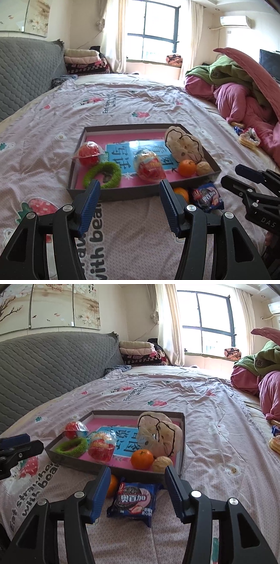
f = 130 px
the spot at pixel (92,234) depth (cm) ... 15.5
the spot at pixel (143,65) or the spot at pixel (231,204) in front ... spot at pixel (231,204)
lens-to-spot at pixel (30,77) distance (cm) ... 68.5
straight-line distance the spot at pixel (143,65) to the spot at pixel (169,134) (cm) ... 282.5
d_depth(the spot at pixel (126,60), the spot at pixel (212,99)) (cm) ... 151.3
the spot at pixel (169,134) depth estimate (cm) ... 30.9
